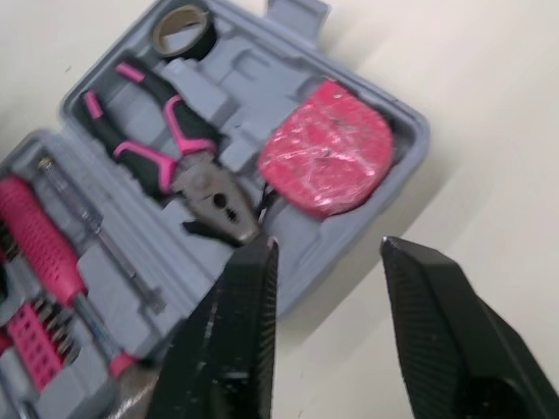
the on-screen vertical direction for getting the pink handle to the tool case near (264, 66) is up
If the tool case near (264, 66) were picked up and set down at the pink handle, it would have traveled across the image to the left.
